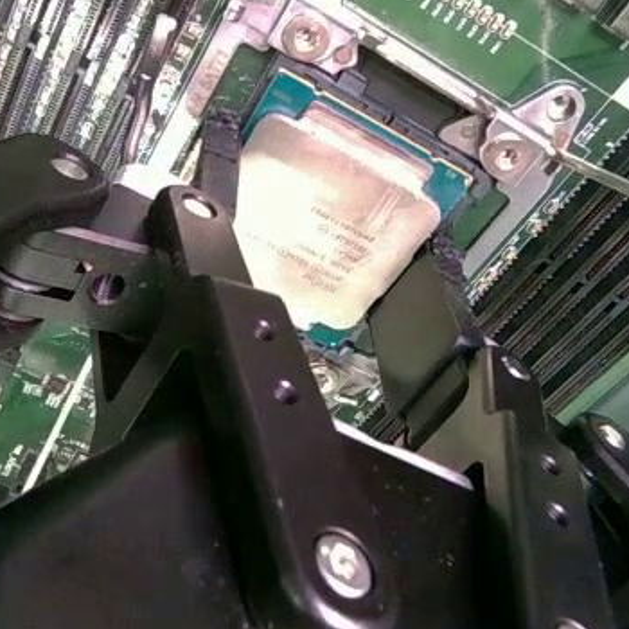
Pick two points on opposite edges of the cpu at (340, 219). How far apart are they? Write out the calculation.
Physical span ≈ 4.3 cm
Opposite edges: (242, 149), (407, 267)
Span in pixels = √((407 - 242)² + (267 - 149)²) = 203 px
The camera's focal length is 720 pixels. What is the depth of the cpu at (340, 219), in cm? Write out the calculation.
Depth = focal length × physical span / span in pixels = 720 × 4.3 / 203 = 15.3 cm
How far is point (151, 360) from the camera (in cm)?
9.4
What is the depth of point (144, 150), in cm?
14.9
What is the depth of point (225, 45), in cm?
13.7
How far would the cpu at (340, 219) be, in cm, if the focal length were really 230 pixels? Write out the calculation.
Depth = focal length × physical span / span in pixels = 230 × 4.3 / 203 = 4.9 cm
